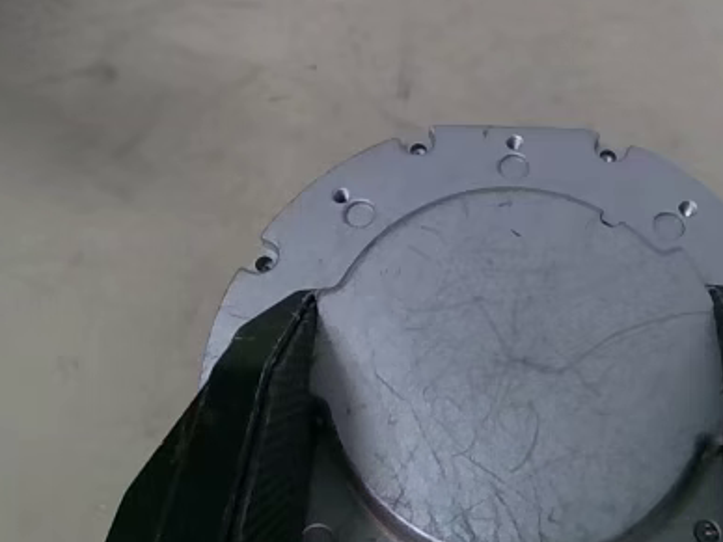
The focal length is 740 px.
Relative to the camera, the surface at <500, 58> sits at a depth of 6.8 inches.
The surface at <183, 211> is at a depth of 6.5 inches.
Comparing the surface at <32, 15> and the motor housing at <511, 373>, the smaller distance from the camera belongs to the motor housing at <511, 373>.
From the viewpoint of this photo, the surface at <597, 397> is 3.6 inches away.
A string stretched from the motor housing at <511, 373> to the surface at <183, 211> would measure 3.7 inches.
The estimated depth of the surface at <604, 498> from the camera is 3.4 inches.
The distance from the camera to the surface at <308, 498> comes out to 3.7 inches.
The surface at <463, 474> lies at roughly 3.6 inches from the camera.
